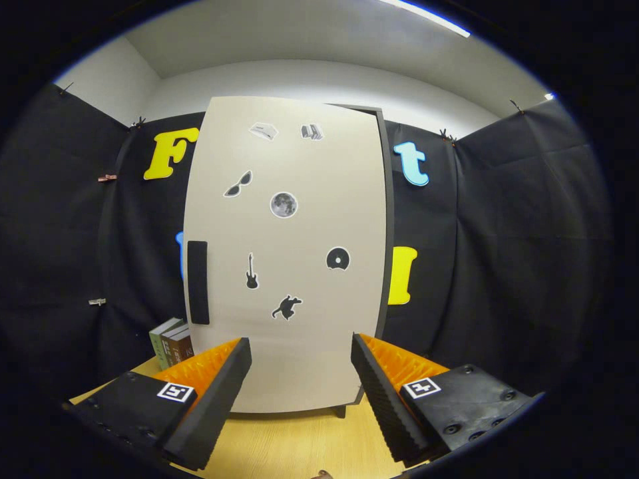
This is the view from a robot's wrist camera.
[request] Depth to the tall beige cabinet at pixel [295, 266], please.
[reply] about 34.9 centimetres
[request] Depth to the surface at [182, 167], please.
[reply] about 81.7 centimetres
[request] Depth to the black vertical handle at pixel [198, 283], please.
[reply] about 29.0 centimetres
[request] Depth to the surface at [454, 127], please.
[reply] about 115.2 centimetres
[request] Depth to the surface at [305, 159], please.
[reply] about 36.1 centimetres
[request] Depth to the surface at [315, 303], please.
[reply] about 35.8 centimetres
